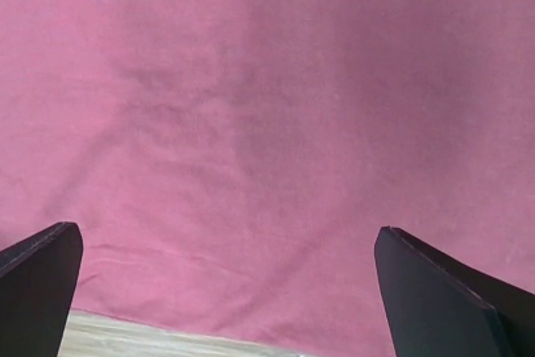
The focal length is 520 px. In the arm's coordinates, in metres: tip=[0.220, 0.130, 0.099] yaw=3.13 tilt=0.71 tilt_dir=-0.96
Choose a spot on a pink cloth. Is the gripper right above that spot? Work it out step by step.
Pink cloth: pixel (233, 65)
Going straight down, the gripper lands at: (318, 158)
Offset right in the picture ≈ -0.040 m
Offset up in the picture ≈ 0.039 m
Picture right, in the arm's axes = (cos(yaw), sin(yaw)) = (cos(3.13), sin(3.13)) = (-1.000, 0.012)
Picture up, in the arm's axes = (-sin(yaw), cos(yaw)) = (-0.012, -1.000)
Move = offset right * picture right + offset up * picture up = -0.040 * (-1.000, 0.012) + 0.039 * (-0.012, -1.000) = (0.040, -0.039) m
Target = tip + move = (0.220, 0.130) + (0.040, -0.039) = (0.260, 0.091) m
Distance to move = sqrt(0.040^2 + (-0.039)^2) = 0.056 m
Lined up (within 0.02 m)? 0.056 >= 0.02, so no
